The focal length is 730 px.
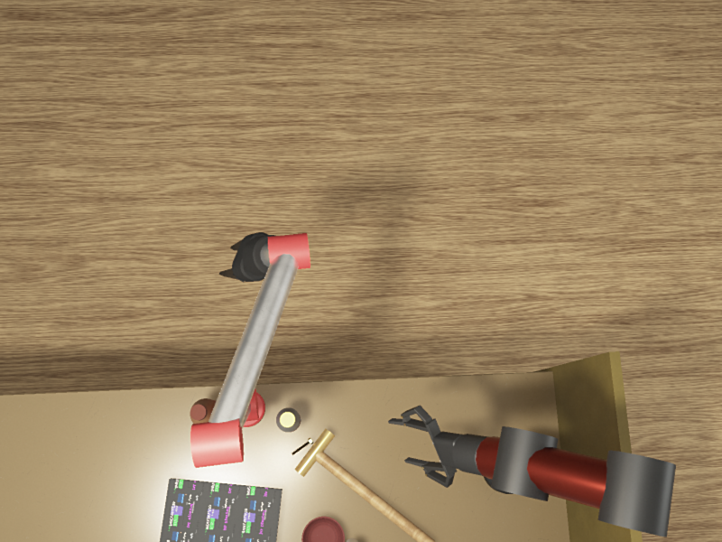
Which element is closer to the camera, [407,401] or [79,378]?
[407,401]

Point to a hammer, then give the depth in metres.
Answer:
[356, 486], 1.582 metres

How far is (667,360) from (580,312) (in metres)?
0.348

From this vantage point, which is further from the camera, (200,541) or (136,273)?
(136,273)

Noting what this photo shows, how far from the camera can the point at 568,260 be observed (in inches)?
104.12

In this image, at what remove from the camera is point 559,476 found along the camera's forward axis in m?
0.988

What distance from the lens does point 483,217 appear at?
2658 mm

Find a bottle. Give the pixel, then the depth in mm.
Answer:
[288,420], 1491 mm

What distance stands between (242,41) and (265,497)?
1.801 meters

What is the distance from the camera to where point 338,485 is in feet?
5.265

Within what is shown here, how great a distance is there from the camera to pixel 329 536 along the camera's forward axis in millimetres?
1577

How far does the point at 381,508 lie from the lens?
157.7cm

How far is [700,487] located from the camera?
8.214 feet

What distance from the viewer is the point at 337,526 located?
5.155ft

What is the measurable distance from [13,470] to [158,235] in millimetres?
1140

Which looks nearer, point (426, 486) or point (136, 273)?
point (426, 486)

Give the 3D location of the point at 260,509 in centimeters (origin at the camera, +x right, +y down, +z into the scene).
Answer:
(-21.5, 50.9, 156.5)

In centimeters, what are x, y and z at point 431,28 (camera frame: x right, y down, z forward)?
(27.2, -93.0, 280.6)

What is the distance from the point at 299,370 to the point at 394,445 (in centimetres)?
91.3
